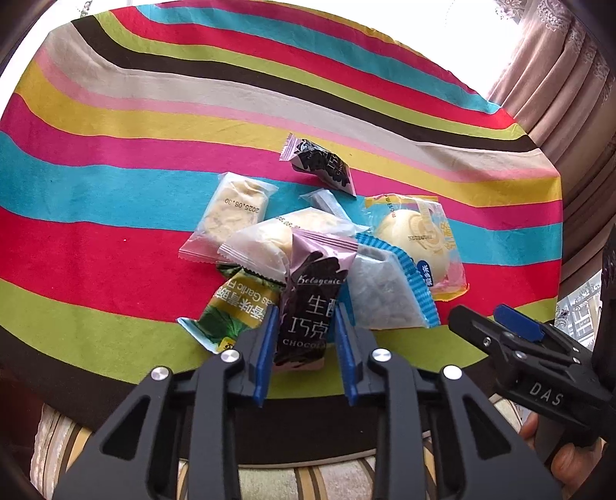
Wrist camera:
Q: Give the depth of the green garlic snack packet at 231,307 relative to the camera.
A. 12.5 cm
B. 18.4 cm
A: A. 12.5 cm
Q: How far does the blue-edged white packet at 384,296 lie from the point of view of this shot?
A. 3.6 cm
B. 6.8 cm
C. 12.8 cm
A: C. 12.8 cm
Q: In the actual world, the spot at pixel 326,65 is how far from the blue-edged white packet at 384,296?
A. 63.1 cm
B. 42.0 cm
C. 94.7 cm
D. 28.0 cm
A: B. 42.0 cm
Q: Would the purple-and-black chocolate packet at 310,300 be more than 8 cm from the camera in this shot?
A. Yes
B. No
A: A. Yes
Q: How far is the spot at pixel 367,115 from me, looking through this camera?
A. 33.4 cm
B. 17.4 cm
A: A. 33.4 cm
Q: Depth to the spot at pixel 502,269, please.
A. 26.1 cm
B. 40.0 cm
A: A. 26.1 cm
